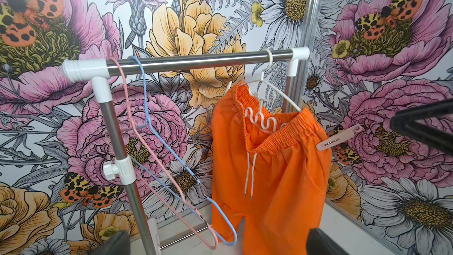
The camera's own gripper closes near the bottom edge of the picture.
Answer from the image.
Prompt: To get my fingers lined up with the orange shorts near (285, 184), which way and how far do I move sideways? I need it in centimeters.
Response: right by 13.6 cm

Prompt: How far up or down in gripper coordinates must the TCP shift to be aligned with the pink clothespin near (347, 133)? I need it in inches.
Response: down by 1.7 in

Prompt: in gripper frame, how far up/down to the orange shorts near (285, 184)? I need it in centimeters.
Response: down by 17.1 cm

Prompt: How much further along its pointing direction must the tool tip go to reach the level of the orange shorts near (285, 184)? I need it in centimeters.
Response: 24.0 cm

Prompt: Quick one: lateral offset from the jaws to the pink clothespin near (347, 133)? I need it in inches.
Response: right by 8.1 in

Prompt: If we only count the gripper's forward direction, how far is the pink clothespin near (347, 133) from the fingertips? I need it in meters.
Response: 0.206 m

